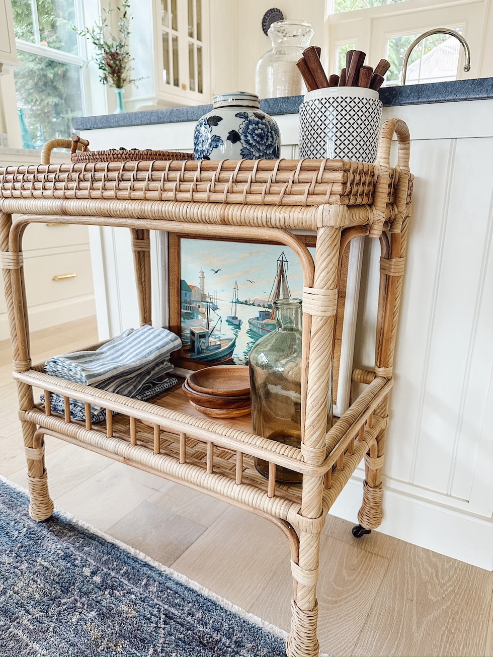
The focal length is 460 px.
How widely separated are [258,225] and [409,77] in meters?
3.18

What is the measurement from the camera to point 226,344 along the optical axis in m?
1.13

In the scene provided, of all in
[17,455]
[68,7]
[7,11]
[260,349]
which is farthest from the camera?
[68,7]

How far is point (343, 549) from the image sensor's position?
1004 millimetres

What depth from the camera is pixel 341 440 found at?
2.28ft

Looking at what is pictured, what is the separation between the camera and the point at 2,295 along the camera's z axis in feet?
7.78

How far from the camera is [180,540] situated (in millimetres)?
1021

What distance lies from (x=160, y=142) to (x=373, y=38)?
263 centimetres

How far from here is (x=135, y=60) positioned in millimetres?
2918

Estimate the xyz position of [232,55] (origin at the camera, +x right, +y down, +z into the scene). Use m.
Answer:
(-0.11, -2.11, 3.53)

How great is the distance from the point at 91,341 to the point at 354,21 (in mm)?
2719

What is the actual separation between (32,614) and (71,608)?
0.22 feet

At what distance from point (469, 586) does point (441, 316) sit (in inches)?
21.2

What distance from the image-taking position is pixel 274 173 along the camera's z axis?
0.57 meters

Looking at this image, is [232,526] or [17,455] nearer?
[232,526]

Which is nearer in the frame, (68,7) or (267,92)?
(267,92)

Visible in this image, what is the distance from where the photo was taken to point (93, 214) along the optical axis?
764 millimetres

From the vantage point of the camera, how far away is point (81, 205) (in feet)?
2.49

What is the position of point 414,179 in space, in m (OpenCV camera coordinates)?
(0.32, -0.29, 0.88)

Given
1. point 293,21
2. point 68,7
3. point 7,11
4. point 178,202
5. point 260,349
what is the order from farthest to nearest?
point 68,7
point 7,11
point 293,21
point 260,349
point 178,202

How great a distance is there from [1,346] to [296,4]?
3011mm

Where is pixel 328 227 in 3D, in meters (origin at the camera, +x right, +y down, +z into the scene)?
(0.10, -0.12, 0.55)

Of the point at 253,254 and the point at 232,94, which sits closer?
the point at 232,94
